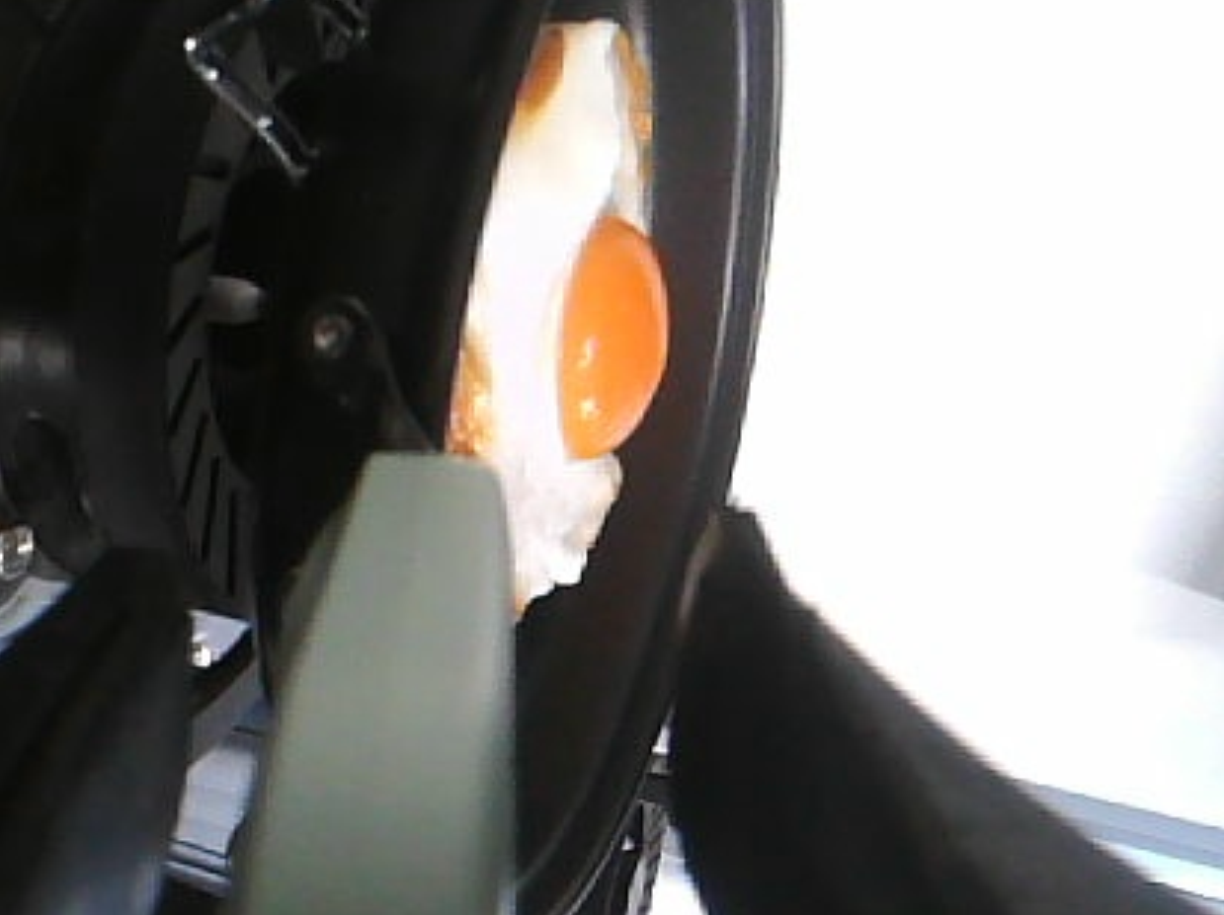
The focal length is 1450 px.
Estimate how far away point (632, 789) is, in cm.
25.1
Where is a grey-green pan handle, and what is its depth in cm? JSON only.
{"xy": [380, 792], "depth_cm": 7.6}
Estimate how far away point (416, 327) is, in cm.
14.6
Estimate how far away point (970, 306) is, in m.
0.659
